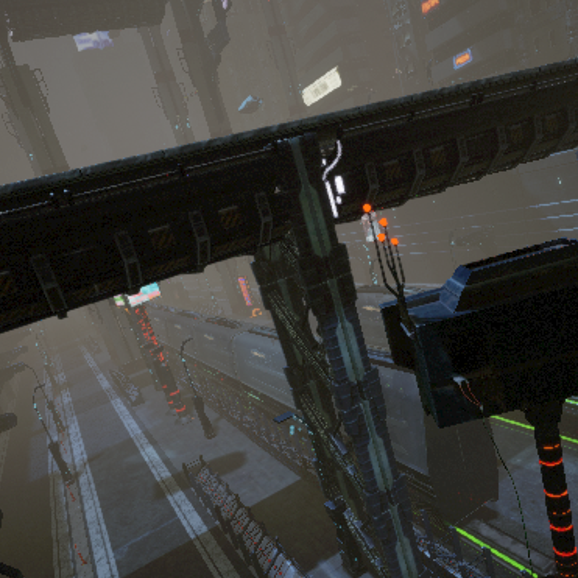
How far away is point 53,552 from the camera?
20157 mm

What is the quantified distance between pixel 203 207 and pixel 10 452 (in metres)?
33.8

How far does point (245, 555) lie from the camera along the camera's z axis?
15.6 m

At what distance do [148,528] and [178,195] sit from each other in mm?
16338

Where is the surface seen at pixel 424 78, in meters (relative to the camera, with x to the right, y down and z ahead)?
(14.85, -22.33, 57.29)

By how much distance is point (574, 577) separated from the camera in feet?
19.7

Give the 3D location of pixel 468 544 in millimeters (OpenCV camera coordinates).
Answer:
(5841, 8344, 15090)

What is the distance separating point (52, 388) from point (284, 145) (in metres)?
49.9

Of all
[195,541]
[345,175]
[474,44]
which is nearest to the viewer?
[345,175]

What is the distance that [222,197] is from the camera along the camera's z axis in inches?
382

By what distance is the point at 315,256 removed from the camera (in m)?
10.9

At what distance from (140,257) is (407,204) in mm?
42422

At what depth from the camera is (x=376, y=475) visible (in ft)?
38.4

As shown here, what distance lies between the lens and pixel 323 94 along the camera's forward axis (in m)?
74.2

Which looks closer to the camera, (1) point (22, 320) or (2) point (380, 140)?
(1) point (22, 320)

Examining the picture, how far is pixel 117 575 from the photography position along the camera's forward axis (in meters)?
17.3

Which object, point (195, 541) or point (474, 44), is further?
point (474, 44)

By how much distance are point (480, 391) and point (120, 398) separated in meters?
39.6

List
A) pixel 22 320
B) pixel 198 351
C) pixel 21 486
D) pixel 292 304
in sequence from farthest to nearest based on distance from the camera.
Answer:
pixel 198 351
pixel 21 486
pixel 292 304
pixel 22 320

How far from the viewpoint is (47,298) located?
328 inches

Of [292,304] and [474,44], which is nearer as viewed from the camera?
[292,304]

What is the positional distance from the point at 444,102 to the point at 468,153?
5.38ft

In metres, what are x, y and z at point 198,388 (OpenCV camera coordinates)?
(-6.15, 6.99, 33.66)
